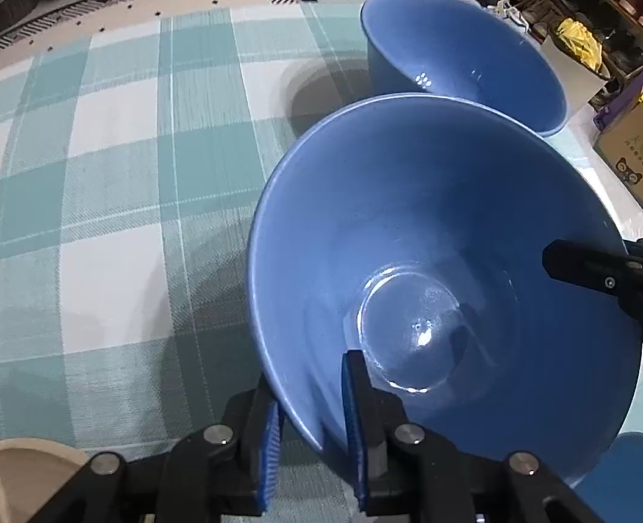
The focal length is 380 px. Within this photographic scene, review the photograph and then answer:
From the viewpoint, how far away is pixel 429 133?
16.2 centimetres

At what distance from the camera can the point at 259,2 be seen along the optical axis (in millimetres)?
1032

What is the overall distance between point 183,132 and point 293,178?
174 millimetres

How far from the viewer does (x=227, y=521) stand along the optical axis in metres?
0.170

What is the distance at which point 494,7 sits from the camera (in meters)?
1.111

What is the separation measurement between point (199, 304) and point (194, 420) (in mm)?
69

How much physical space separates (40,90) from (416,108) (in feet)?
1.127

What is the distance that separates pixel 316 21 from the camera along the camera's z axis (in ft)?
1.108

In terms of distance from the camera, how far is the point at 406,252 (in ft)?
0.642

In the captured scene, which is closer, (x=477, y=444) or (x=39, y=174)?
(x=477, y=444)

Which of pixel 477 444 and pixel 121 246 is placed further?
pixel 121 246

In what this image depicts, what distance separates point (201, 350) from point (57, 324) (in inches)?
3.96

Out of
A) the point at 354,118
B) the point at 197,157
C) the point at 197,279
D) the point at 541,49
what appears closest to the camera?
the point at 354,118

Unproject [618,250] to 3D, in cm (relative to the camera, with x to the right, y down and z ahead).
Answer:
(14.5, -0.6, 14.0)

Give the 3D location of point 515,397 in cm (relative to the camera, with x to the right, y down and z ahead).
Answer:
(9.8, 6.8, 16.2)

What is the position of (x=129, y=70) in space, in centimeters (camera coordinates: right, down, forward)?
(-17.5, -17.6, 27.8)

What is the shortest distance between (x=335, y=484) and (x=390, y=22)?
0.324 meters

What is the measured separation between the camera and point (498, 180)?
0.174 m

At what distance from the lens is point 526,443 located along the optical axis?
0.446 feet

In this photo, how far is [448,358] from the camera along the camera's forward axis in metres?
0.186

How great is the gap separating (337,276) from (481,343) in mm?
89

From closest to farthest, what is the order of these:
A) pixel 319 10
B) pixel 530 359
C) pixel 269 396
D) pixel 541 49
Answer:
pixel 269 396
pixel 530 359
pixel 319 10
pixel 541 49

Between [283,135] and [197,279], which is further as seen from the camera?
[283,135]
